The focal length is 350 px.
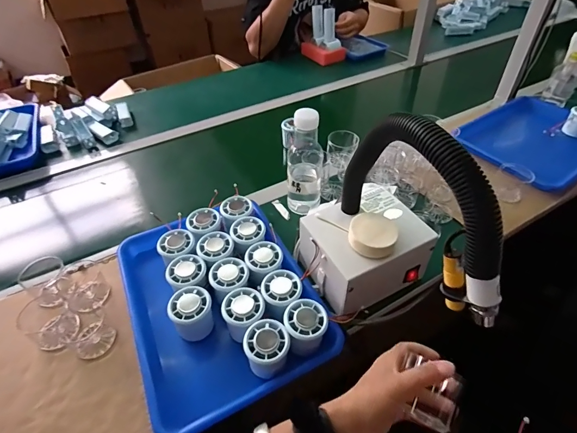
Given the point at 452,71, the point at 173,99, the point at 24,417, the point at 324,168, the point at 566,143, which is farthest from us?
the point at 452,71

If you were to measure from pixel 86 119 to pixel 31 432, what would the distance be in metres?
0.715

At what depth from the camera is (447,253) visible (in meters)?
0.334

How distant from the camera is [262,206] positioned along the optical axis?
69.3 cm

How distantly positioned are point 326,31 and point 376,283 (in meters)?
0.978

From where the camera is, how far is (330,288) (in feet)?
1.689

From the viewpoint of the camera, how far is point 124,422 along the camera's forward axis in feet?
1.435

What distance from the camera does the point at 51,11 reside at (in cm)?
209.6

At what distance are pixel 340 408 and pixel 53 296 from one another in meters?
0.457

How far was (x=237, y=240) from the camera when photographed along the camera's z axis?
567mm

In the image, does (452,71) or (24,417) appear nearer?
(24,417)

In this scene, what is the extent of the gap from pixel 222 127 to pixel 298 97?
9.84 inches

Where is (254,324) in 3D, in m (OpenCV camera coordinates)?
(-0.044, 0.137, 0.464)

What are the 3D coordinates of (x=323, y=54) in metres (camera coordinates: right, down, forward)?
(0.120, -0.553, 1.163)

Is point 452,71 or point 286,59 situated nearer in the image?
point 286,59

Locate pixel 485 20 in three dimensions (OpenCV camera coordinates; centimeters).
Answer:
(80.5, -79.9, 138.7)

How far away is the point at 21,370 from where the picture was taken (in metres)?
0.482

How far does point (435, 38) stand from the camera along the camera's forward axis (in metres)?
1.361

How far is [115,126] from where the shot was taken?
3.052 ft

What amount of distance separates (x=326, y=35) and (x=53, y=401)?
1181 millimetres

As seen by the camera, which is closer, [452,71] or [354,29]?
[354,29]

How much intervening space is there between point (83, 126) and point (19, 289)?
47.0cm

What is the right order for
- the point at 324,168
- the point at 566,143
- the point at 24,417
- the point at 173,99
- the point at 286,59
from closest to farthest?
the point at 24,417 → the point at 324,168 → the point at 566,143 → the point at 173,99 → the point at 286,59
